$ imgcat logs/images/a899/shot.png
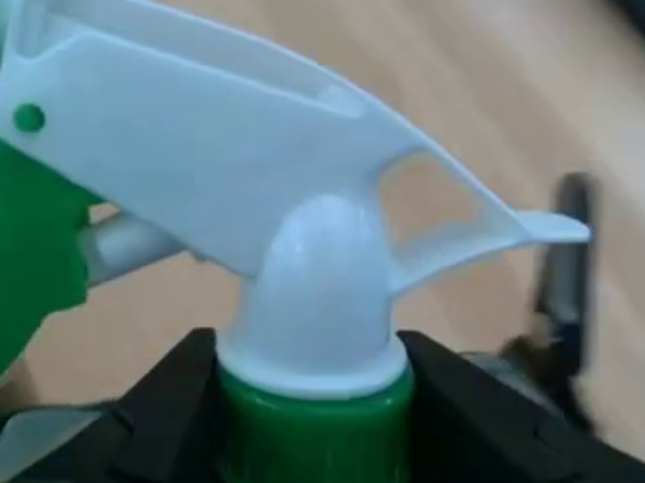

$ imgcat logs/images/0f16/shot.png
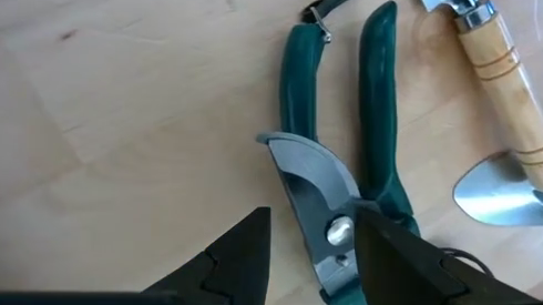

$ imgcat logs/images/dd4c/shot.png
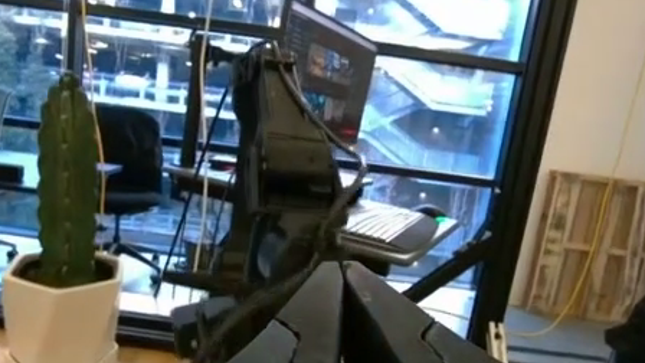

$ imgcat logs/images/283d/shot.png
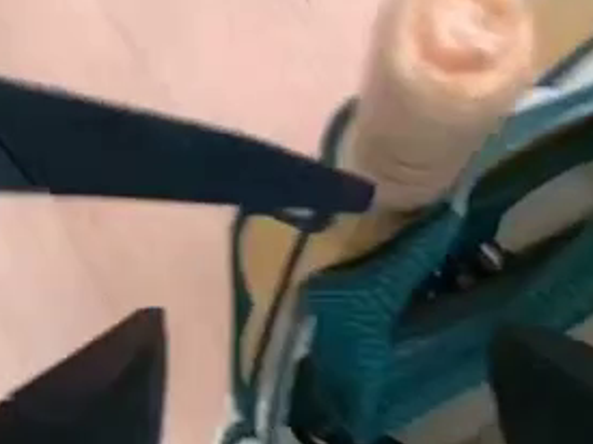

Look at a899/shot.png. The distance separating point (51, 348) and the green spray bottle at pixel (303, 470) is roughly 0.198 metres.
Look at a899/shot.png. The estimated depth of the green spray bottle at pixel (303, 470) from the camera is 0.083 metres.
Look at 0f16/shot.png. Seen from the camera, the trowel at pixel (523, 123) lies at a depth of 0.173 metres.
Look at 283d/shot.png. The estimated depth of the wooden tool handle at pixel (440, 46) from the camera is 0.083 metres.
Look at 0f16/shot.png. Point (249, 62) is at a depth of 0.138 metres.
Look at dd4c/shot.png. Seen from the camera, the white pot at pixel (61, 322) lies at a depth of 0.504 metres.
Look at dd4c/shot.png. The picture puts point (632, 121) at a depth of 2.959 metres.
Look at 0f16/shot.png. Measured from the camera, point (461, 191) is 0.186 metres away.
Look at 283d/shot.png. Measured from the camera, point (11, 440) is 0.064 metres away.
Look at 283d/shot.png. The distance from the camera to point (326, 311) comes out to 0.113 metres.
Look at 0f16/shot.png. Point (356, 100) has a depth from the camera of 0.155 metres.
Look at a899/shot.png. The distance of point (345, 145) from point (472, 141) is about 0.287 metres.
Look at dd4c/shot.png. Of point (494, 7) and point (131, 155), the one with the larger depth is point (494, 7).
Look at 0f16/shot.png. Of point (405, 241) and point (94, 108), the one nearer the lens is point (405, 241).
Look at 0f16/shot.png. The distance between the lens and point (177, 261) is 0.149 metres.
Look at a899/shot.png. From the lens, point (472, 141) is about 0.360 metres away.
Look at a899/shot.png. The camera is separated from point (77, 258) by 0.098 metres.
